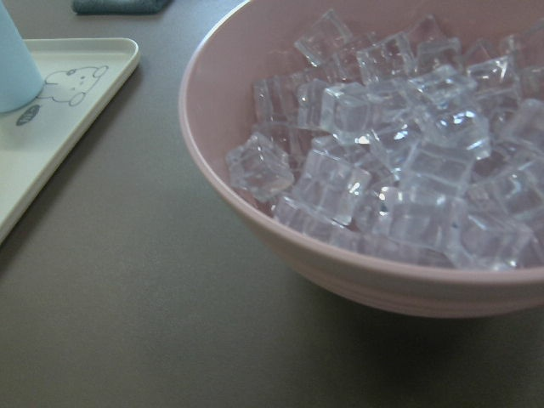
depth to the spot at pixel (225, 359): 194 mm
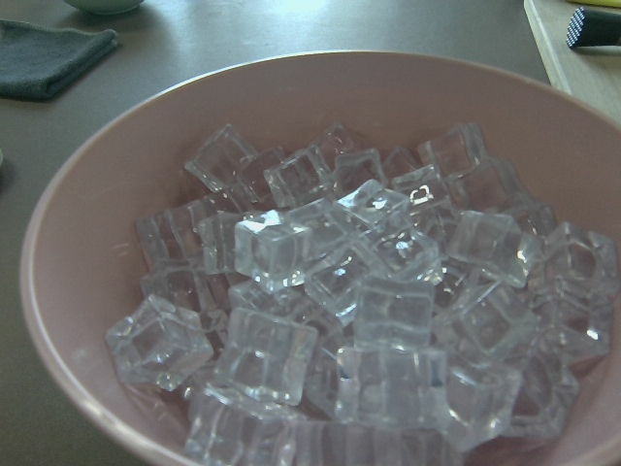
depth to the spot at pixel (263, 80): 248 mm
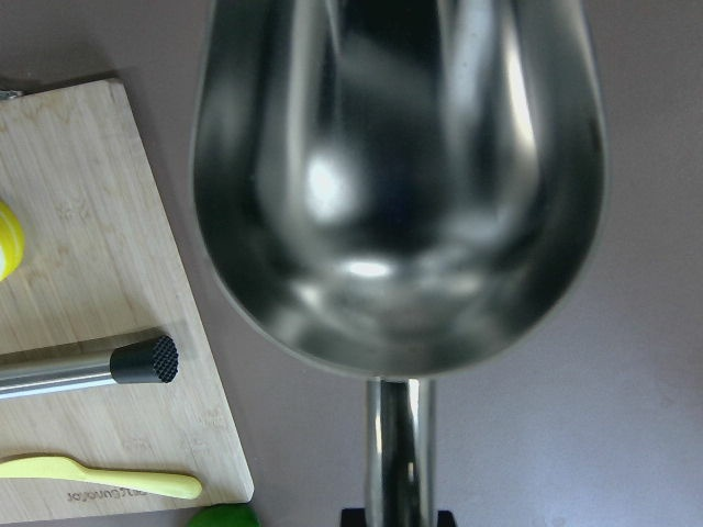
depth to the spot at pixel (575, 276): 121 mm
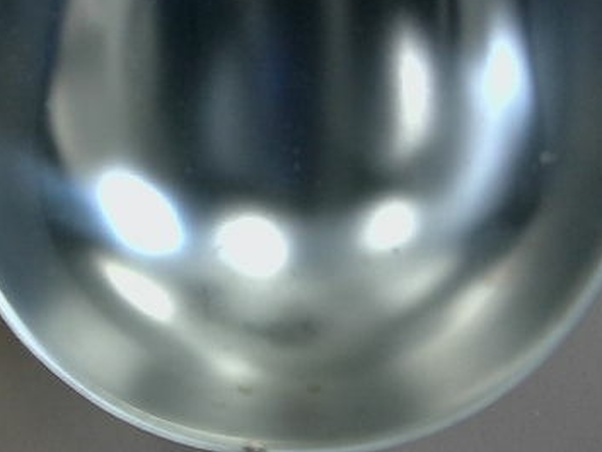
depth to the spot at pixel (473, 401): 115 mm
